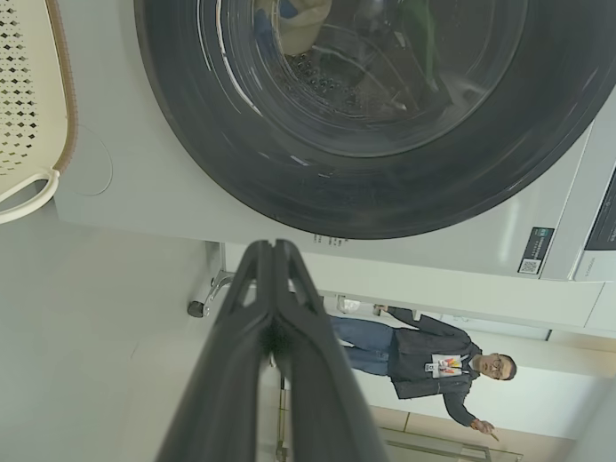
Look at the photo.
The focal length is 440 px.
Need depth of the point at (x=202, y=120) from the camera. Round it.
Around 46 cm.
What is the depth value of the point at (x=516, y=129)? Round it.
Around 45 cm.
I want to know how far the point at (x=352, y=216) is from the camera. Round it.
Around 50 cm.
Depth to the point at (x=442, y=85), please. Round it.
Around 48 cm.
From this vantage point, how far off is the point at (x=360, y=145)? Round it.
Around 50 cm.
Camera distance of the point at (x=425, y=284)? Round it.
Around 139 cm.
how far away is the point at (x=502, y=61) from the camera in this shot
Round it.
Around 44 cm.
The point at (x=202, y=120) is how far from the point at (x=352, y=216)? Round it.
Around 20 cm.
